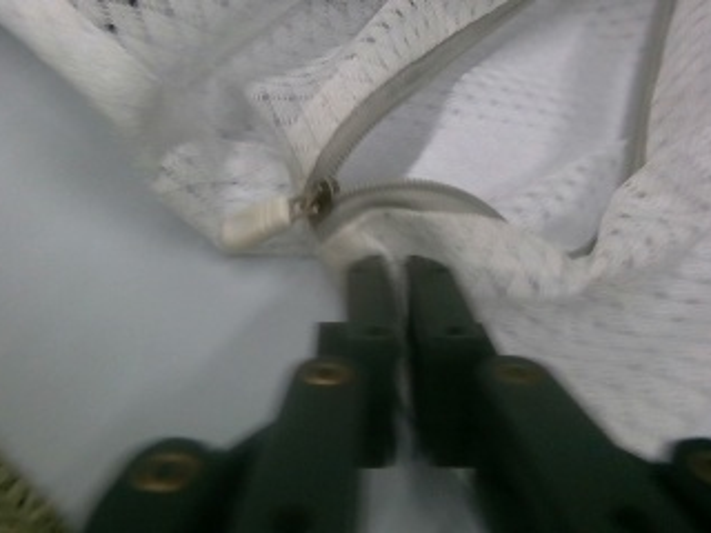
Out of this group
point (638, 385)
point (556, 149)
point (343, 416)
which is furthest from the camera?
point (556, 149)

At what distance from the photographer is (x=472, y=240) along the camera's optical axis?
0.343 ft

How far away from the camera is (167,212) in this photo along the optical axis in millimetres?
102

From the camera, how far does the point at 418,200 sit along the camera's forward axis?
110 mm

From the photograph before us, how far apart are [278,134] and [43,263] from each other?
0.204 feet

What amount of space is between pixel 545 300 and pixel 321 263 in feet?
0.157

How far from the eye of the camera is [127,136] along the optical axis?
0.334ft

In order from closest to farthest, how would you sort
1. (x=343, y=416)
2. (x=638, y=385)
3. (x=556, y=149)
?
(x=343, y=416), (x=638, y=385), (x=556, y=149)

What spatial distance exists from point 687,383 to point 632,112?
8.9 centimetres

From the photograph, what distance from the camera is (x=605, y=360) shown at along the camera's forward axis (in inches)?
3.88

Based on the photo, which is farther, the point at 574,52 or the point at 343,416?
the point at 574,52

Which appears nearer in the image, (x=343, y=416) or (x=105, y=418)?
(x=343, y=416)

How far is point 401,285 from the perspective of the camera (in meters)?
0.096

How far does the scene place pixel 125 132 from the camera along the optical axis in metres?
0.101

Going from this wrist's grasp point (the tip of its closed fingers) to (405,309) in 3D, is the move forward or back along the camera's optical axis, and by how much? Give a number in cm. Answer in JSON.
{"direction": "back", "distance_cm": 2.5}

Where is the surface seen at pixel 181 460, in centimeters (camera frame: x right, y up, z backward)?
(-2.0, -2.3, -5.6)

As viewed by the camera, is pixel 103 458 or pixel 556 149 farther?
pixel 556 149

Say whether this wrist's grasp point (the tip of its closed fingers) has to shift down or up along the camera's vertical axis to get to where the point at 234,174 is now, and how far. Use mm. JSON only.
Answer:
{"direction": "up", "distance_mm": 27}

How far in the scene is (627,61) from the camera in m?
0.162

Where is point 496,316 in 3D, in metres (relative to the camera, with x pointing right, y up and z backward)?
(0.029, -0.010, -0.101)

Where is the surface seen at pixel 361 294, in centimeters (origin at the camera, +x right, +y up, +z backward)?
(0.1, -0.5, -8.7)

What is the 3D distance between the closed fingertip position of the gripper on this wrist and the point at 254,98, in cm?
5.7

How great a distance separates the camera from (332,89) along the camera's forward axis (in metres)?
0.120

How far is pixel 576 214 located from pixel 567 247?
0.038 feet

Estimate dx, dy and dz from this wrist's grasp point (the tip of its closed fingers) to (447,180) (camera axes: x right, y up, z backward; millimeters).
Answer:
(15, 29, -8)

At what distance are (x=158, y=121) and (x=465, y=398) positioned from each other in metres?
0.082

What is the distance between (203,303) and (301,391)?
54 millimetres
